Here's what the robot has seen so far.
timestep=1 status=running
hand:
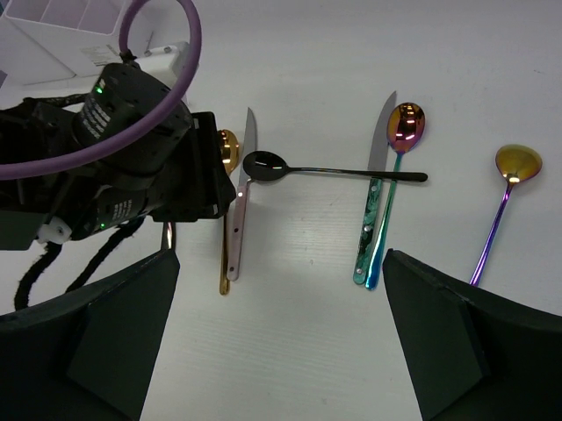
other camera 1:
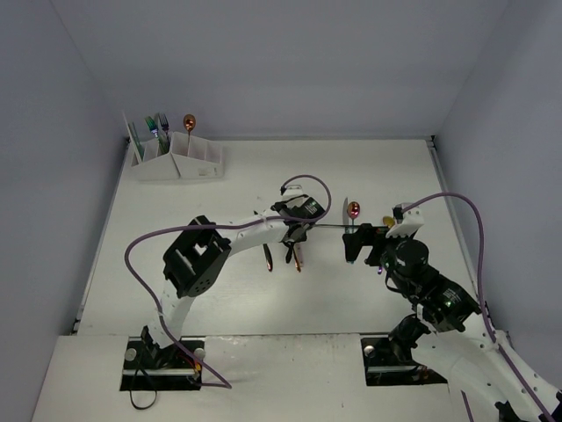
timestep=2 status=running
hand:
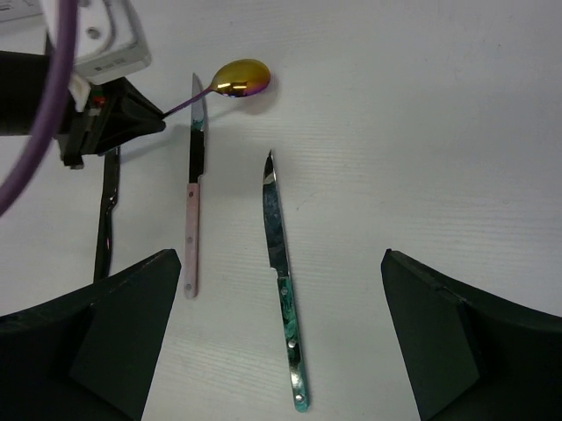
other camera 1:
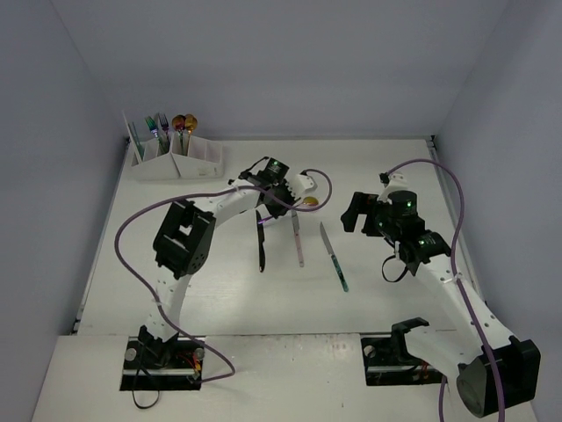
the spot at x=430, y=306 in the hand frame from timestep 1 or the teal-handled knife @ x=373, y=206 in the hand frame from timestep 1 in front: The spot at x=430, y=306 in the hand frame from timestep 1.
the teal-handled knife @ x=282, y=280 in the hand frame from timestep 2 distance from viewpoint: 310 millimetres.
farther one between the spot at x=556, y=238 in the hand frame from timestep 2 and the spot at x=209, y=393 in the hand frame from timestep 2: The spot at x=209, y=393 in the hand frame from timestep 2.
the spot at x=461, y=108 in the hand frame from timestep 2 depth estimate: 284 millimetres.
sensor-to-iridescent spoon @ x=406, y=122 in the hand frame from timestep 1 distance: 368 millimetres.
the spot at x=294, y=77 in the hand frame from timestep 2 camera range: 333 millimetres.
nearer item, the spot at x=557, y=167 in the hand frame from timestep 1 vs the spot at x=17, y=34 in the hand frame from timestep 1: The spot at x=557, y=167 in the hand frame from timestep 1.
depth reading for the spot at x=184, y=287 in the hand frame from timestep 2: 342 millimetres.
